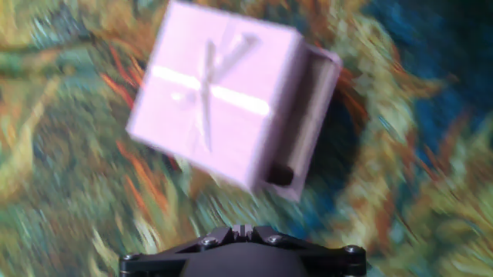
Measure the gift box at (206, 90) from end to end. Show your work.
True size ≈ 18.9 cm
Edge pixels: (146, 73), (316, 122)
Size in pixels = sqrt((316 - 146)^2 + (122 - 73)^2) = 177 px
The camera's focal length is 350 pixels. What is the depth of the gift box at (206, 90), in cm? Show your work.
Distance = focal length * true size / size in pixels = 350 * 18.9 / 177 = 37.4 cm
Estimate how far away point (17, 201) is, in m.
0.461
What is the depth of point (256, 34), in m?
0.338
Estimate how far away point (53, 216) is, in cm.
45.8
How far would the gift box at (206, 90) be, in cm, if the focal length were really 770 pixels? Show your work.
Distance = focal length * true size / size in pixels = 770 * 18.9 / 177 = 82.2 cm
